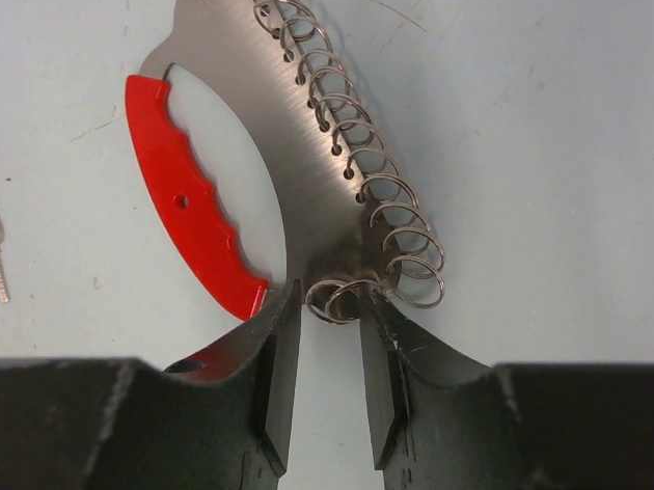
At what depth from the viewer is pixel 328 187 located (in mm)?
155

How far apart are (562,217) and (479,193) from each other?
0.028 m

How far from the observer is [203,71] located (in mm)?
168

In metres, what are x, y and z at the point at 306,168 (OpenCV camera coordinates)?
(-0.008, -0.029, 0.157)

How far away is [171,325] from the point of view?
0.194 meters

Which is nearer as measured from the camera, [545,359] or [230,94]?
[545,359]

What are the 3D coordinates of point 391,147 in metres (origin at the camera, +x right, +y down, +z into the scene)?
(0.024, -0.036, 0.150)

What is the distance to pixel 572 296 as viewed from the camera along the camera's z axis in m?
0.138

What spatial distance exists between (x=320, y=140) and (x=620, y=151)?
0.330 ft

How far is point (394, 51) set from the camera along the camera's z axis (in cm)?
14.4

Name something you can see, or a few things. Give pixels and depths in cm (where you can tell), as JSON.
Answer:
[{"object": "red grip", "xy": [192, 218], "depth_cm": 17.7}, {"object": "desk", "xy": [536, 129], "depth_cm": 13.4}, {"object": "keyring", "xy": [331, 300]}]

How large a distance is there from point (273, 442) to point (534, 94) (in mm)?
131

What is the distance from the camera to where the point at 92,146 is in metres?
0.193

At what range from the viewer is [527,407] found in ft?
0.105

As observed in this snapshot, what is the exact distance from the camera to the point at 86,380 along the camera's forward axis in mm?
34

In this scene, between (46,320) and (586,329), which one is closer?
(586,329)

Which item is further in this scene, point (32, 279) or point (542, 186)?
point (32, 279)

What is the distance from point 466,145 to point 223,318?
0.125 metres
